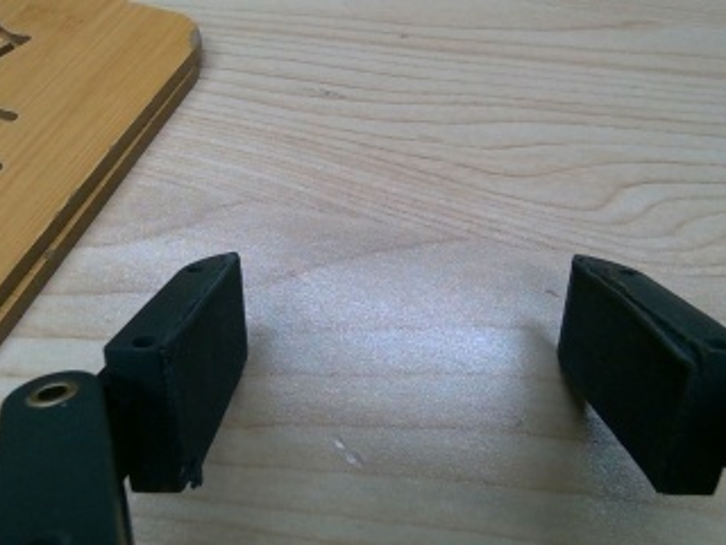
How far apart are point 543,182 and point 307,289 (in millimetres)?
66

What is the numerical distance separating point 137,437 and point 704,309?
11.7 cm

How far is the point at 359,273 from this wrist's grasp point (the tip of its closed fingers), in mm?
13

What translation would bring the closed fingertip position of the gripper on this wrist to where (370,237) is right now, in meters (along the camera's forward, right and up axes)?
(0.006, -0.007, 0.017)

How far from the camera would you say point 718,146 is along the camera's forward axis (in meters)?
0.133

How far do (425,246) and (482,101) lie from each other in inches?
2.04

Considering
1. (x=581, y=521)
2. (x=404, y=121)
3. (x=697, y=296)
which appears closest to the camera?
(x=581, y=521)

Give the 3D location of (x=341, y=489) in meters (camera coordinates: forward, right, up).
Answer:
(0.093, -0.004, -0.041)

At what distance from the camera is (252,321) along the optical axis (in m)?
0.108

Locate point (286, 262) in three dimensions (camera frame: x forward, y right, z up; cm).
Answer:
(11.5, -1.8, 0.2)

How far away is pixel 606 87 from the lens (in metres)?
0.143

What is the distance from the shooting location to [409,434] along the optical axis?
97mm

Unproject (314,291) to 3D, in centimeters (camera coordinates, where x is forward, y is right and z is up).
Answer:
(11.1, -1.1, -0.4)

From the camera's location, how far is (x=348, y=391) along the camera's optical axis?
0.332 feet

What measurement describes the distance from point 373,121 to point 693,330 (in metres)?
0.096

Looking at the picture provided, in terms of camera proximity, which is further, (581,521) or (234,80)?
(234,80)

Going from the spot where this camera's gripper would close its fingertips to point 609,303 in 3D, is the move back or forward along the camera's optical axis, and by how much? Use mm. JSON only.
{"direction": "back", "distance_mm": 39}

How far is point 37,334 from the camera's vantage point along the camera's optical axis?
10.5cm

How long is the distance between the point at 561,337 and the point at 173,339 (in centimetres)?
7.7

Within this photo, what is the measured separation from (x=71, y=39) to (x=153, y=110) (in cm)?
3.7

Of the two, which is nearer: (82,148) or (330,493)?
(330,493)

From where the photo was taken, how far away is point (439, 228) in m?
0.120

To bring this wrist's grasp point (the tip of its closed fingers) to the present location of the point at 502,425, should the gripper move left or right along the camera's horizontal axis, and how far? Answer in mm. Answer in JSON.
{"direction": "right", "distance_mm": 19}

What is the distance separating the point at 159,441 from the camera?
6.7 cm

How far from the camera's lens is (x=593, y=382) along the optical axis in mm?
80

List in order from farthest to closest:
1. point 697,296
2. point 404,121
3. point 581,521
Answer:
point 404,121, point 697,296, point 581,521

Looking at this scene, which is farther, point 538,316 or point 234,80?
point 234,80
